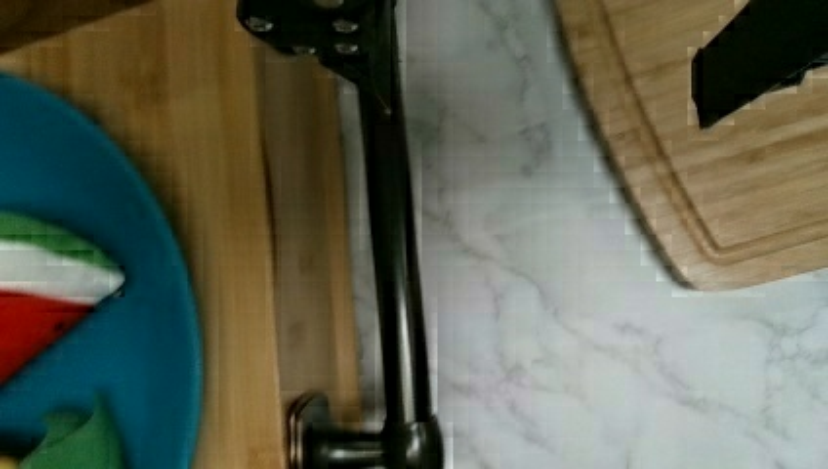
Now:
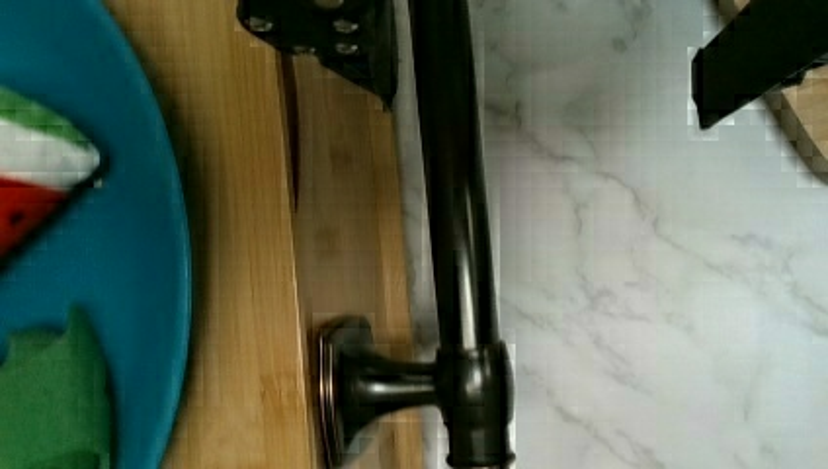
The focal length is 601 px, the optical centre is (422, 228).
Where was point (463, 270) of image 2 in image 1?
[405, 359]
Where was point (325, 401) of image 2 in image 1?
[295, 463]
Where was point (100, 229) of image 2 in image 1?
[120, 331]
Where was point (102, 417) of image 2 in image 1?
out of view
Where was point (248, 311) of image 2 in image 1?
[239, 397]
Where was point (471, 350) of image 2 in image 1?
[411, 423]
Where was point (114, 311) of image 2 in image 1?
[129, 397]
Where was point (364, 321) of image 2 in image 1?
[325, 399]
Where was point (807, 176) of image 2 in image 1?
[671, 283]
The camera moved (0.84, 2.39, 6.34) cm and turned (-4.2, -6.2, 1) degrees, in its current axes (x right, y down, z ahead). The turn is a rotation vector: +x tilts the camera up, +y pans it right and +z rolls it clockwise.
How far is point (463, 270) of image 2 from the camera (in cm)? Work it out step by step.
Same point in image 1: (405, 359)
Lens distortion: small
With the camera's turn undone = (405, 359) rotated by (4.2, 6.2, -1) degrees = (472, 313)
Parallax in y = 313 - 270 = 43 px
Pixels from centre = 313 - 228 = 85 px
Depth = (focal length * move down - pixels from centre * move ahead) / parallax = (601 * 2.39 - 85 * 6.34) / 43 = (1436.39 - 538.9) / 43 = 897.49 / 43 = 20.9 cm
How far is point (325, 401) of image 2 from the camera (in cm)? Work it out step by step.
Same point in image 1: (295, 463)
Lens distortion: small
With the camera's turn undone = (295, 463) rotated by (4.2, 6.2, -1) degrees = (368, 412)
Parallax in x = 368 - 325 = 43 px
Pixels from centre = 368 - 422 = -54 px
Depth = (focal length * move right - pixels from centre * move ahead) / parallax = (601 * 0.84 - (-54) * 6.34) / 43 = (504.84 - (-342.36)) / 43 = 847.2 / 43 = 19.7 cm
